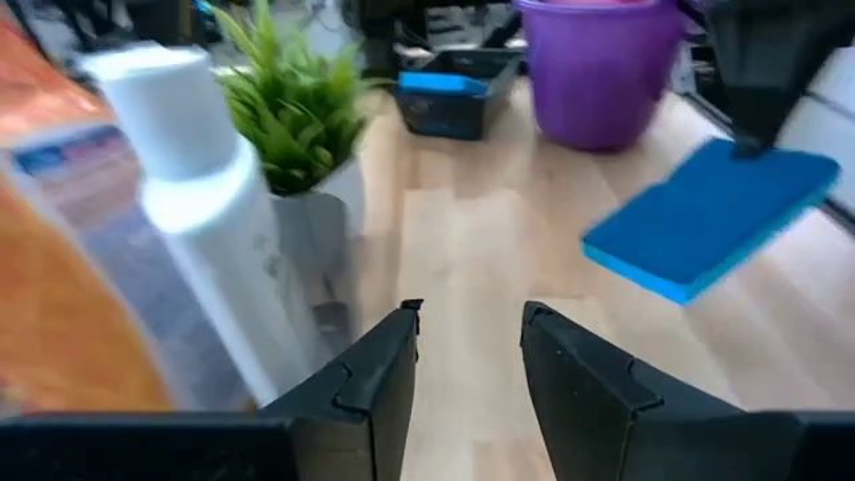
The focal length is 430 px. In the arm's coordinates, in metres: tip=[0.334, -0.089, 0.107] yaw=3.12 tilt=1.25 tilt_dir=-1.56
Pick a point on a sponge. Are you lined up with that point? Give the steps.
Sponge: pixel (708, 215)
Going straight down, the gripper lands: below the picture
Offset right in the picture ≈ 0.117 m
Offset up in the picture ≈ 0.094 m
Picture right, in the arm's axes = (cos(yaw), sin(yaw)) = (cos(3.12), sin(3.12)) = (-1.000, 0.022)
Picture up, in the arm's axes = (-sin(yaw), cos(yaw)) = (-0.022, -1.000)
Move = offset right × picture right + offset up × picture up = 0.117 × (-1.000, 0.022) + 0.094 × (-0.022, -1.000) = (-0.119, -0.091) m
Goal = tip + move = (0.334, -0.089) + (-0.119, -0.091) = (0.215, -0.180) m
Length of the move = √((-0.119)² + (-0.091)²) = 0.150 m
Lined up (within 0.02 m)? 0.150 ≥ 0.02, so no
